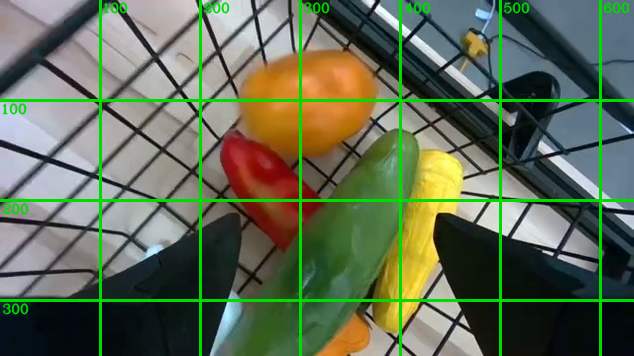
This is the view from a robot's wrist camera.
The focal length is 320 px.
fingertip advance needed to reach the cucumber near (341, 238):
0.042 metres
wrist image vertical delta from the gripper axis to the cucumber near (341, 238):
down: 0.029 metres
